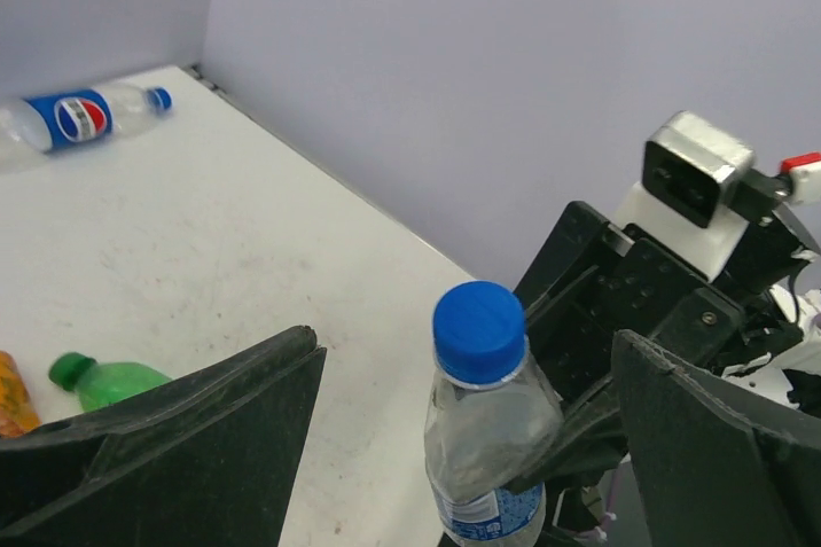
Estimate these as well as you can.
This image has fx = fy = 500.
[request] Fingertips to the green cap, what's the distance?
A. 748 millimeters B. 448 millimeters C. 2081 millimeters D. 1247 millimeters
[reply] B.
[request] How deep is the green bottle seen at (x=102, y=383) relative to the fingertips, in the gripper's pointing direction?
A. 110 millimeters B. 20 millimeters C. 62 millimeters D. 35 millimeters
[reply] A.
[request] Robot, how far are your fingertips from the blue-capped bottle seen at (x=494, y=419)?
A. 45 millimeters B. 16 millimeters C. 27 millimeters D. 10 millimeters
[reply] A.
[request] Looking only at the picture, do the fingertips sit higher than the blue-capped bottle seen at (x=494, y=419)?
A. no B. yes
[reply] B.
